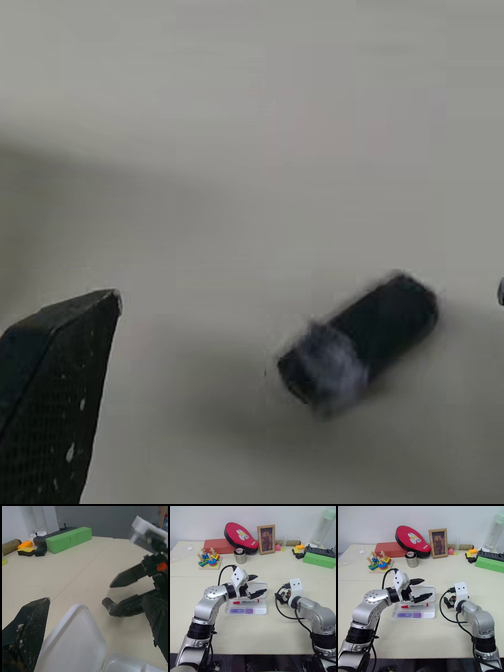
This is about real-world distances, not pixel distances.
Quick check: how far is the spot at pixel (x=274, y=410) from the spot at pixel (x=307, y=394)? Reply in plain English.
They're about 0.008 m apart.
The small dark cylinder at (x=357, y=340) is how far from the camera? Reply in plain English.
Its depth is about 0.121 m.
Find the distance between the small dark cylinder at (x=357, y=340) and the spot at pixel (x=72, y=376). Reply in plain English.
Somewhere around 0.065 m.
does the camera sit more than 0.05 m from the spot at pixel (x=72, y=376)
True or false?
True
